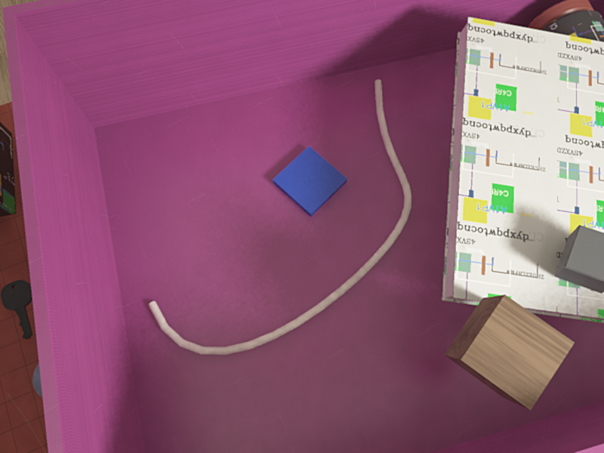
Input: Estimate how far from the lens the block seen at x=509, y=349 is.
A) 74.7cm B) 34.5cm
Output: B) 34.5cm
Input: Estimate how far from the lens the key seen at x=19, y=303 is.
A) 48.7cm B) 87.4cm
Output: A) 48.7cm
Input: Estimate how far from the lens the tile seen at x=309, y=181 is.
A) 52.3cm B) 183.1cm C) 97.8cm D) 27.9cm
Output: A) 52.3cm
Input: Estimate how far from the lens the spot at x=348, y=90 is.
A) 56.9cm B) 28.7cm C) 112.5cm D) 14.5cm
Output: A) 56.9cm
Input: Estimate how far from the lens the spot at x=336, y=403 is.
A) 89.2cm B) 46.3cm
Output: B) 46.3cm
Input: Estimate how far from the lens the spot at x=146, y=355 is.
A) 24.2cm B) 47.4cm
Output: B) 47.4cm
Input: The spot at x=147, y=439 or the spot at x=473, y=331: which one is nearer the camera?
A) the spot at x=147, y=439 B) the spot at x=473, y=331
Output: B) the spot at x=473, y=331
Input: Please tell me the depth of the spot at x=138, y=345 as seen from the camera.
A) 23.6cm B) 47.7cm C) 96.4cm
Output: B) 47.7cm
